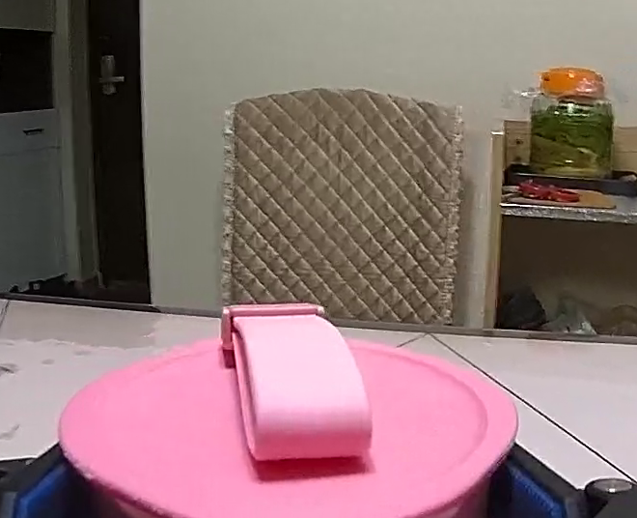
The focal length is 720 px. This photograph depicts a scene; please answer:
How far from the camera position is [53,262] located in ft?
10.144

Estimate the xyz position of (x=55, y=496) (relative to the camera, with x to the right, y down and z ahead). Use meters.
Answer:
(-0.044, 0.040, 0.111)

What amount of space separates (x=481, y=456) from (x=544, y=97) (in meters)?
1.115

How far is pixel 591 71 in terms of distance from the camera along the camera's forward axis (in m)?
1.103

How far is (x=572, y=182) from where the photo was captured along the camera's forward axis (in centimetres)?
107.6

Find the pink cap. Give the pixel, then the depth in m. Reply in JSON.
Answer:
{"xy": [285, 457], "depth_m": 0.116}

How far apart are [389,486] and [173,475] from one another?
0.035 m

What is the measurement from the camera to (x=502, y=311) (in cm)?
112.0

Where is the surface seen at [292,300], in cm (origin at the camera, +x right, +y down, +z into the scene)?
(-4.5, 7.1, 125.7)

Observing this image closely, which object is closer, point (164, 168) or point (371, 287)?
point (371, 287)

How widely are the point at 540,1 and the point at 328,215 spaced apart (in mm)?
548

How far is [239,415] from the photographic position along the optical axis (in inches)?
5.28

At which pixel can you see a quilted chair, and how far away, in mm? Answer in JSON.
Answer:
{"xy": [342, 206], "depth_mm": 1230}

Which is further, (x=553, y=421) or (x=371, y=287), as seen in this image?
(x=371, y=287)

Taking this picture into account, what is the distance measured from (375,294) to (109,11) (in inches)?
93.61

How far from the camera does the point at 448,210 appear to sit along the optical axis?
1.197 m

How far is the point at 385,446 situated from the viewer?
0.406 feet

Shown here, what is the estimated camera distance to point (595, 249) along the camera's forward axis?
1210mm

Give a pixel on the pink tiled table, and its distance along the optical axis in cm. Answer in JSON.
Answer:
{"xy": [622, 400], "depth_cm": 46.2}

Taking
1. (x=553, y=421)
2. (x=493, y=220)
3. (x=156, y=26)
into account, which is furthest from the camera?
(x=156, y=26)
